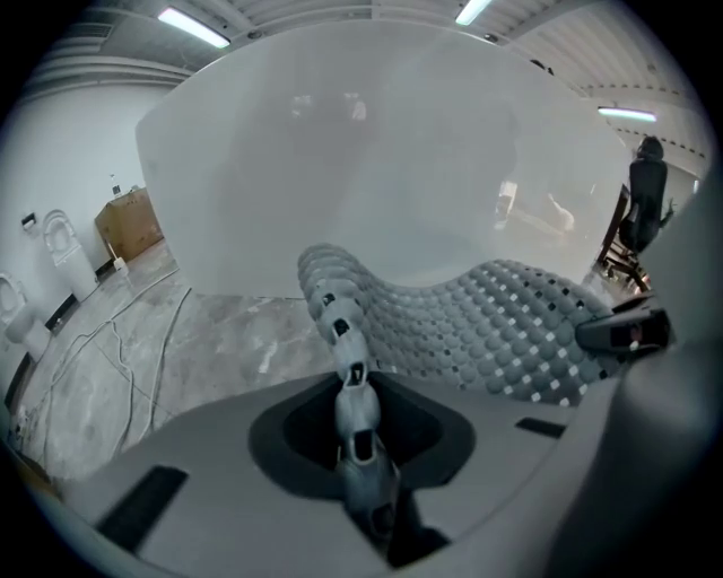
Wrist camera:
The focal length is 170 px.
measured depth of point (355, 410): 8 cm
